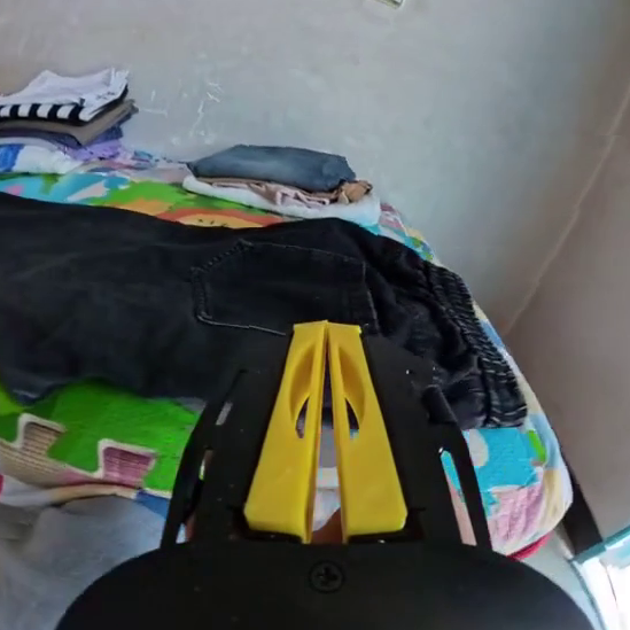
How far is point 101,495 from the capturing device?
193mm

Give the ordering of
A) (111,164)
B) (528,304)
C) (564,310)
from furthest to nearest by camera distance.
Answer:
(528,304) → (564,310) → (111,164)

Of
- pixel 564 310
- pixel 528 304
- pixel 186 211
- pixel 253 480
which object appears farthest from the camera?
pixel 528 304

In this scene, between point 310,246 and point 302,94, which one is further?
point 302,94

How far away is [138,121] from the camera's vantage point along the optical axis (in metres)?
0.966

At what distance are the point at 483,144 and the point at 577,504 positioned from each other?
5.094 feet

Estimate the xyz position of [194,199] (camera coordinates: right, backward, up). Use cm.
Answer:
(-29.8, -73.9, 28.7)

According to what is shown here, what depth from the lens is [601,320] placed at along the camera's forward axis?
106.0 centimetres

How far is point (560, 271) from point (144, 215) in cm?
172.4

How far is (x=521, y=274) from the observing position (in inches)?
56.32

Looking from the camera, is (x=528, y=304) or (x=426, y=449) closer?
(x=426, y=449)

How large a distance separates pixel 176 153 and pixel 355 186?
737 mm

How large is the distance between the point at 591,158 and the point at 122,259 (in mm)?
1786

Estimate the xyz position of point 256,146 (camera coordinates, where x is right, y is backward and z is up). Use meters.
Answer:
(-0.198, -0.989, 0.563)

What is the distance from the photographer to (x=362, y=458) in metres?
0.069

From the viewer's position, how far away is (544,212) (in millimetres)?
1232

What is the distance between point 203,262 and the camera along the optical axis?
0.432m

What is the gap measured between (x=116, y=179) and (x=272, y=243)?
0.629m

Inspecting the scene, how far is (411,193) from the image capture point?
119.2cm

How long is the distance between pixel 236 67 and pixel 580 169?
1.497m

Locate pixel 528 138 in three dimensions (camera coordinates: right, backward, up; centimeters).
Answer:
(86.5, -103.3, 73.5)

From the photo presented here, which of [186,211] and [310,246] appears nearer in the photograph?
[310,246]

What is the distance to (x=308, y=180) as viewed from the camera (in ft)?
2.500
